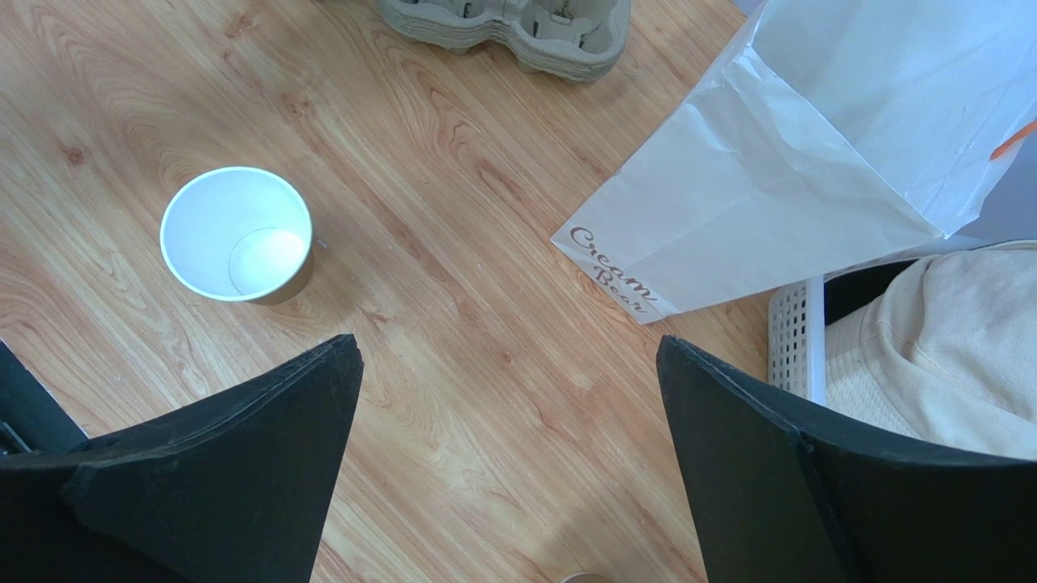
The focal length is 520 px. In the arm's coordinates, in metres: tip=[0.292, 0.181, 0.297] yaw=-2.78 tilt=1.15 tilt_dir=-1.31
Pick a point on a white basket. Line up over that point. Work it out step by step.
White basket: pixel (797, 339)
Where the gripper would land: (437, 398)
Gap right in the image ≈ 0.277 m
Gap up in the image ≈ 0.042 m
Image right, in the arm's axes = (cos(yaw), sin(yaw)) = (cos(-2.78), sin(-2.78)) = (-0.935, -0.354)
Image up, in the arm's axes = (-sin(yaw), cos(yaw)) = (0.354, -0.935)
Move = gap right × image right + gap up × image up = 0.277 × (-0.935, -0.354) + 0.042 × (0.354, -0.935) = (-0.244, -0.137) m
Goal = tip + move = (0.292, 0.181) + (-0.244, -0.137) = (0.048, 0.044) m
Distance to move = √((-0.244)² + (-0.137)²) = 0.280 m
Already lined up (within 0.02 m)? 0.280 ≥ 0.02, so no
